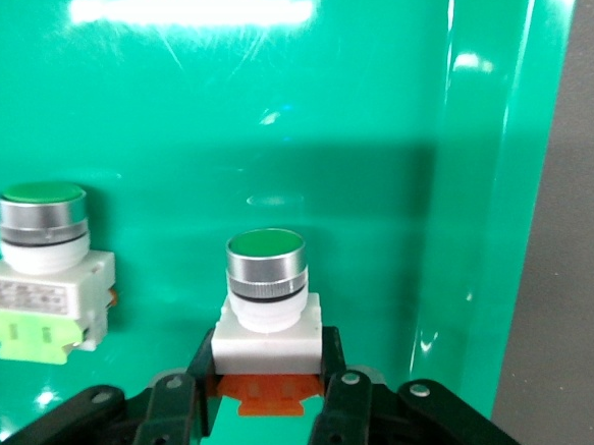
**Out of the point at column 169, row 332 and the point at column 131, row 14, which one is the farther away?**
point at column 169, row 332

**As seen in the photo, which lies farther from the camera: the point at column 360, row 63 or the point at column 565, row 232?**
point at column 565, row 232

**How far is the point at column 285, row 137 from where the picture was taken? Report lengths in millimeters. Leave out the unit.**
146

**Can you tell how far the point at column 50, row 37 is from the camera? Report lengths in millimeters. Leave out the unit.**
136

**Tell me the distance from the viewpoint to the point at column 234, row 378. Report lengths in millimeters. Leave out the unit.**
132

